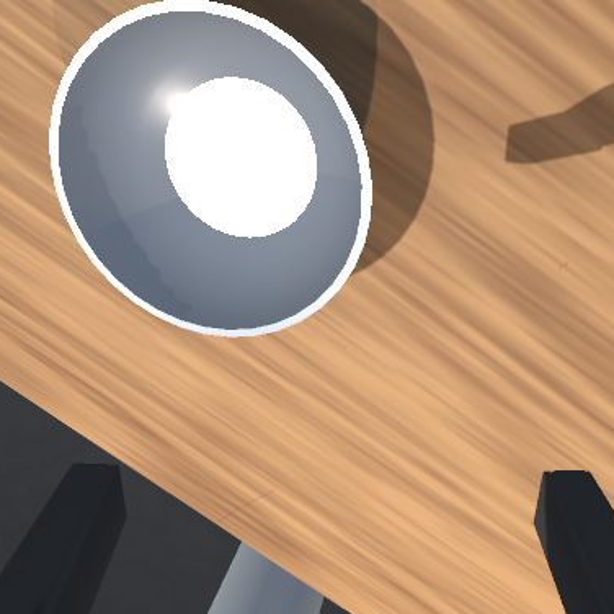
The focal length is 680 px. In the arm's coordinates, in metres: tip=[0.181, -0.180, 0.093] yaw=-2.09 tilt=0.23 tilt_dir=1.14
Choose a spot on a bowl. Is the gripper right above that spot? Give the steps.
Bowl: at (211, 167)
Where the gripper would land: (428, 214)
Gap right in the image ≈ -0.083 m
Gap up in the image ≈ 0.012 m
Image right, in the arm's axes = (cos(yaw), sin(yaw)) = (cos(-2.09), sin(-2.09)) = (-0.496, -0.868)
Image up, in the arm's axes = (-sin(yaw), cos(yaw)) = (0.868, -0.496)
Move = gap right · image right + gap up · image up = -0.083 · (-0.496, -0.868) + 0.012 · (0.868, -0.496) = (0.052, 0.066) m
New position = tip + move = (0.181, -0.180) + (0.052, 0.066) = (0.233, -0.114) m
Length of the move = √(0.052² + 0.066²) = 0.084 m
Lined up (within 0.02 m)? 0.084 ≥ 0.02, so no
